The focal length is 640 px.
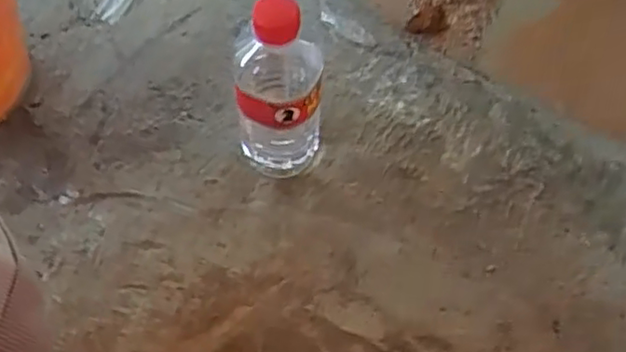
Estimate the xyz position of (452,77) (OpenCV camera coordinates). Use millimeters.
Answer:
(140, -100, 664)

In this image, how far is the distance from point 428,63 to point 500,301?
258mm

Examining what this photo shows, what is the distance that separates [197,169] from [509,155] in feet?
0.944

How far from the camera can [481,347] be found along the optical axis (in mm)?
508

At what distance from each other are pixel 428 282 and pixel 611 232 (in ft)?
0.553

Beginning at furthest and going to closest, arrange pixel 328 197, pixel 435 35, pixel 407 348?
pixel 435 35, pixel 328 197, pixel 407 348

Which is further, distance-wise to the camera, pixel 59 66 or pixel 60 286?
pixel 59 66

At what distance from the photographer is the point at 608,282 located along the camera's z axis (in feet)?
1.778

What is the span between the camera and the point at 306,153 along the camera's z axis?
1.790ft

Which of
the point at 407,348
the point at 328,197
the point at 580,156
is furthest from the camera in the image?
the point at 580,156

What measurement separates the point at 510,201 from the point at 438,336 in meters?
0.143

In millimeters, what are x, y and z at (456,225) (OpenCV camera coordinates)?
(120, 42, 557)

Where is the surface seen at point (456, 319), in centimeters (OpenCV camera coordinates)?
(11.1, 11.2, 51.5)

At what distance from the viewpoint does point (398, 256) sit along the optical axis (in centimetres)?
53.9

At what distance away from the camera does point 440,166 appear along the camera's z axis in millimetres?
586

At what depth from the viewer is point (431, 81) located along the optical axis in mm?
646

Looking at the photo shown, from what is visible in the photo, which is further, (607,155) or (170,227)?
(607,155)

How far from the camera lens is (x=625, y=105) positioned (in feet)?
2.376

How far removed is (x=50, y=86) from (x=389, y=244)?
39.9cm

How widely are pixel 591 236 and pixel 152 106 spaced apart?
410mm

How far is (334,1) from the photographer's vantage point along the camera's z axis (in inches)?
29.03

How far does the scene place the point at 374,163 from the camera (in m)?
0.582

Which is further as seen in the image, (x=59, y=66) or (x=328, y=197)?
(x=59, y=66)
